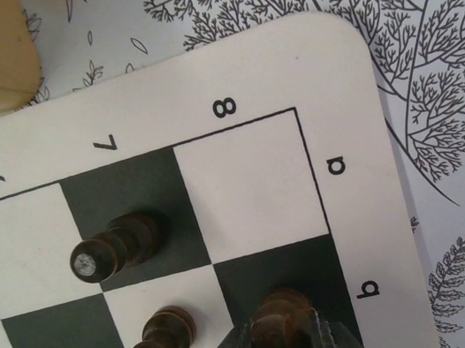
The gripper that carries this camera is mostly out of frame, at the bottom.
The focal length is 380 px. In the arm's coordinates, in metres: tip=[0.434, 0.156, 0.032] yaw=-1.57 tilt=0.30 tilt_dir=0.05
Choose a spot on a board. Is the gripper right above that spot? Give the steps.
Board: pixel (228, 140)
Spot straight below the gripper: (291, 344)
Offset right in the image ~ -0.018 m
Offset up in the image ~ 0.051 m
Image right, in the arm's axes = (cos(yaw), sin(yaw)) = (cos(-1.57), sin(-1.57)) = (0.001, -1.000)
Image up, in the arm's axes = (-sin(yaw), cos(yaw)) = (1.000, 0.001)
Move = offset right * image right + offset up * image up = -0.018 * (0.001, -1.000) + 0.051 * (1.000, 0.001) = (0.051, 0.018) m
Target = tip + move = (0.434, 0.156) + (0.051, 0.018) = (0.485, 0.174) m
Distance to move = sqrt(0.051**2 + 0.018**2) = 0.054 m
Lined up (within 0.02 m)? 0.054 >= 0.02, so no
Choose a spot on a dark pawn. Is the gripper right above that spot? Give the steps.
Dark pawn: pixel (168, 334)
Spot straight below the gripper: (291, 344)
Offset right in the image ~ -0.035 m
Offset up in the image ~ -0.003 m
Image right, in the arm's axes = (cos(yaw), sin(yaw)) = (cos(-1.57), sin(-1.57)) = (0.001, -1.000)
Image up, in the arm's axes = (-sin(yaw), cos(yaw)) = (1.000, 0.001)
Move = offset right * image right + offset up * image up = -0.035 * (0.001, -1.000) + (-0.003) * (1.000, 0.001) = (-0.003, 0.035) m
Target = tip + move = (0.434, 0.156) + (-0.003, 0.035) = (0.431, 0.191) m
Distance to move = sqrt((-0.003)**2 + 0.035**2) = 0.035 m
Lined up (within 0.02 m)? 0.035 >= 0.02, so no
